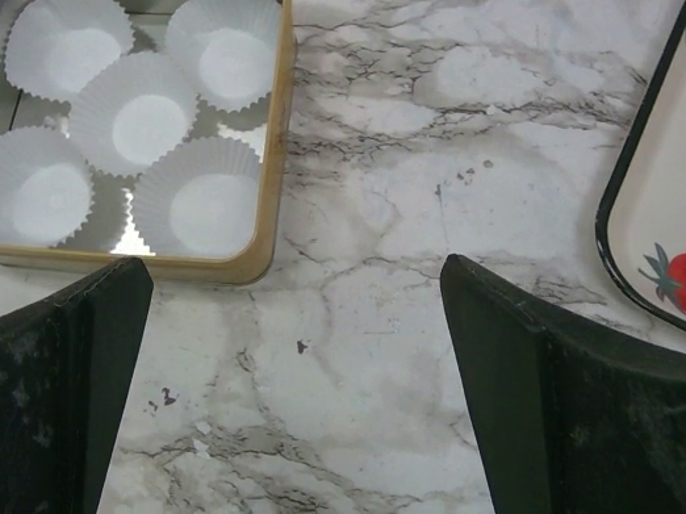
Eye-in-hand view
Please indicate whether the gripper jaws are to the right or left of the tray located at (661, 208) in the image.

left

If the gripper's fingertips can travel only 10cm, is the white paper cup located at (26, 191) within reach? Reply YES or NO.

NO

